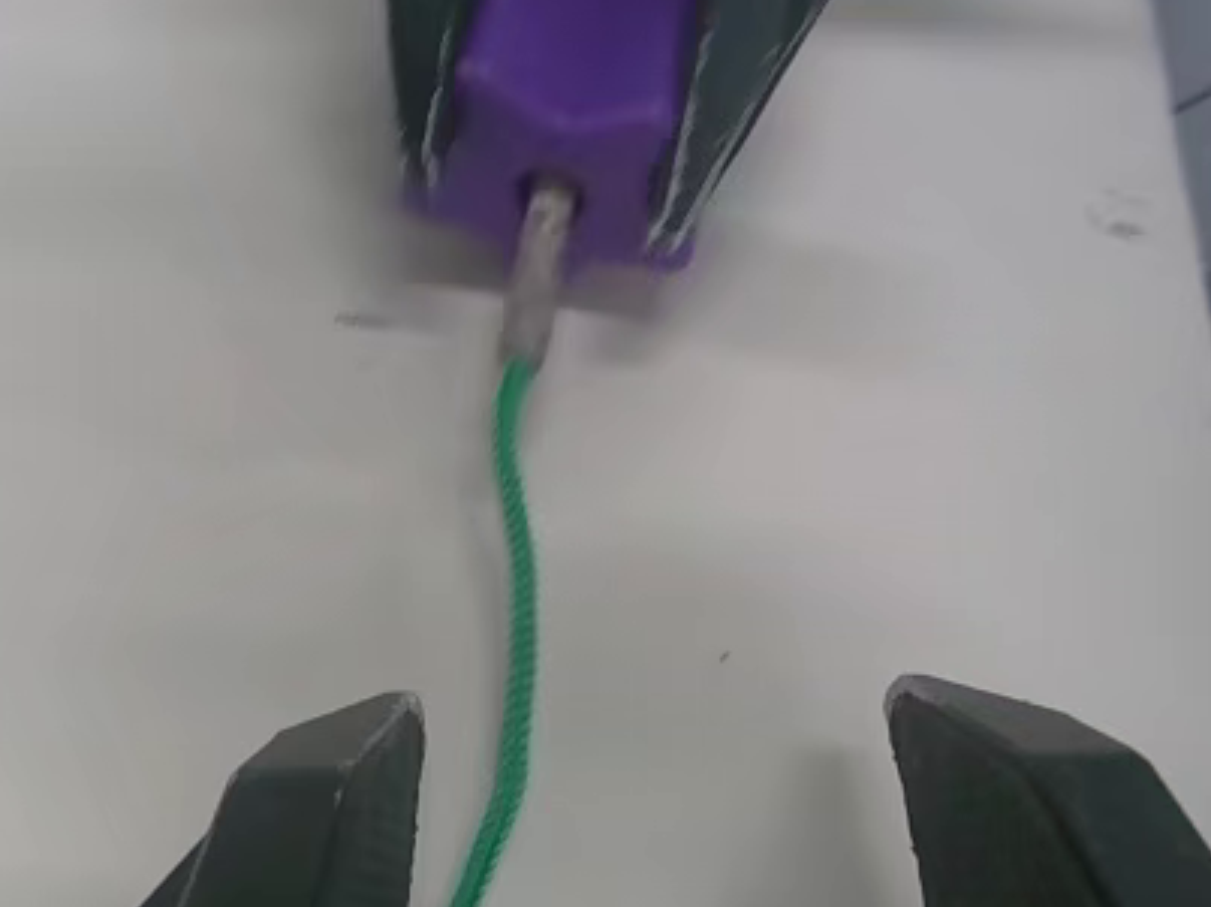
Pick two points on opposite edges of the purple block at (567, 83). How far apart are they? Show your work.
True size: about 2.2 cm
Endpoints: (458, 62), (680, 105)
Size in pixels = sqrt((680 - 458)^2 + (105 - 62)^2) = 226 px
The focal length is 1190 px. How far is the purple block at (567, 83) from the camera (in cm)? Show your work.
Distance from the camera = focal length * true size / size in pixels = 1190 * 2.2 / 226 = 11.6 cm
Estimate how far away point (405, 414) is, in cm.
12.9
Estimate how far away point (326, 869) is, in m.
0.068
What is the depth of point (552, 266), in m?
0.123
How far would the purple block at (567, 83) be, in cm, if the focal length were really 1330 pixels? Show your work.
Distance from the camera = focal length * true size / size in pixels = 1330 * 2.2 / 226 = 12.9 cm
